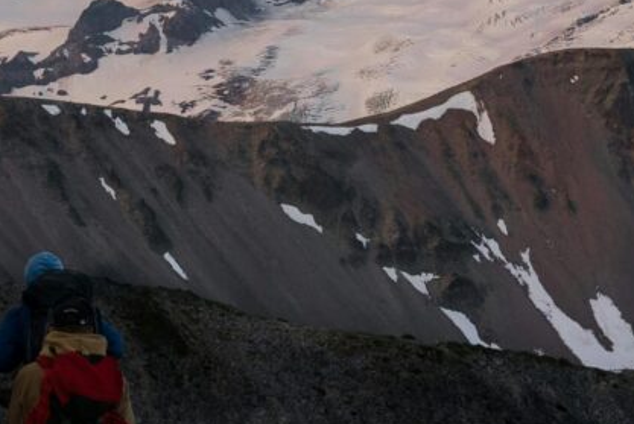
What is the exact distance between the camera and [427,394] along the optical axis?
70107 millimetres

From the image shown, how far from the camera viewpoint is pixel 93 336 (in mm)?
15197

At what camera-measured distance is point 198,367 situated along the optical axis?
221 ft

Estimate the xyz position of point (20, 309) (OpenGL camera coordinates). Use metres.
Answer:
(-3.09, -1.02, -16.14)

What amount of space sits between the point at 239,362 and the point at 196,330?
2536 mm

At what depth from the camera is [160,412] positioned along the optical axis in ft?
212

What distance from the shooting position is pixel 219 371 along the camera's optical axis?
6744cm

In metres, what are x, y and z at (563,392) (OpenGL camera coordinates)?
(11.75, -8.69, -76.40)

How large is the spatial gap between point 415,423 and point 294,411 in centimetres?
560

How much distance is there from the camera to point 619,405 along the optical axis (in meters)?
79.0

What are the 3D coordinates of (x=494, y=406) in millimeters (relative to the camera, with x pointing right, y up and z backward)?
(7957, -8765, -71330)

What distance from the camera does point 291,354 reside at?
69996mm

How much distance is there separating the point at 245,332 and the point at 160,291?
5.57 meters

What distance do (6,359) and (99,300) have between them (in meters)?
56.0

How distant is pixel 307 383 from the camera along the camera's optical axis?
68.4 m

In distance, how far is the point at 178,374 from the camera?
218 feet
